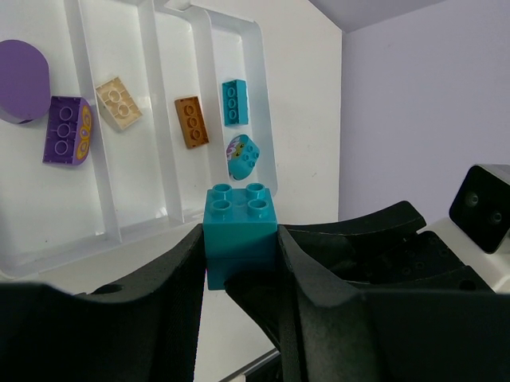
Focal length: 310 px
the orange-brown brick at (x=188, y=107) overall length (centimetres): 6.4
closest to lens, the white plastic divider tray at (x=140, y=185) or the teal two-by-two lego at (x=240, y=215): teal two-by-two lego
